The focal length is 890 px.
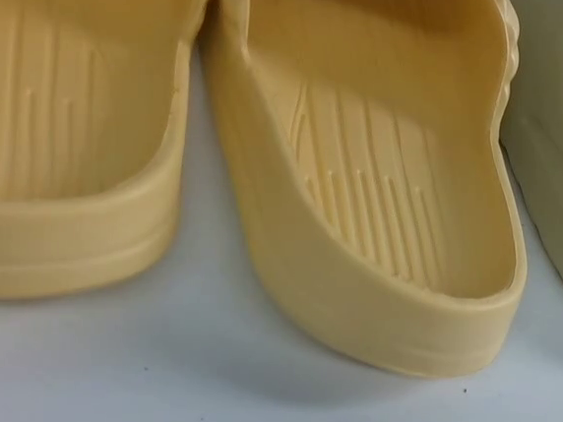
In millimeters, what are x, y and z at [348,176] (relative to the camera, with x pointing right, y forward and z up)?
(21, 278, 11)

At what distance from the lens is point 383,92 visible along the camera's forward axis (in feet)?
0.992

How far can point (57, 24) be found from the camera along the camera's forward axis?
28.3 cm

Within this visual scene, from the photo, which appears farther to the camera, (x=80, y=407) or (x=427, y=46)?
(x=427, y=46)

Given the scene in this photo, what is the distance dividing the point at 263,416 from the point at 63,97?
0.107m

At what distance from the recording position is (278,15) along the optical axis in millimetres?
308

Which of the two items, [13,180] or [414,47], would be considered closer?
[13,180]

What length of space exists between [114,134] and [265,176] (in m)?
0.044

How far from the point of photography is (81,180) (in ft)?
0.811

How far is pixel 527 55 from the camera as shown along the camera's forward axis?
0.301 meters

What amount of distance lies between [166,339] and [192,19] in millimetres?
98

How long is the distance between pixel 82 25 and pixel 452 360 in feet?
0.498

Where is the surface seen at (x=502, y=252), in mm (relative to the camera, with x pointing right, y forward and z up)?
(66, 259, -12)

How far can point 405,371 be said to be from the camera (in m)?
0.244

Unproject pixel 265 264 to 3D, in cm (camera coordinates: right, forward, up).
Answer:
(-0.5, 25.3, -1.5)

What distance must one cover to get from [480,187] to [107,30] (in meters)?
0.125

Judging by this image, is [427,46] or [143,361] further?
[427,46]

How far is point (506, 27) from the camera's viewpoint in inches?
11.17

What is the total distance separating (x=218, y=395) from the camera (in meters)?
0.239

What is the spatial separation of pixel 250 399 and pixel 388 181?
3.28 inches

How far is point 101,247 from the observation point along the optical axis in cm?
22.5
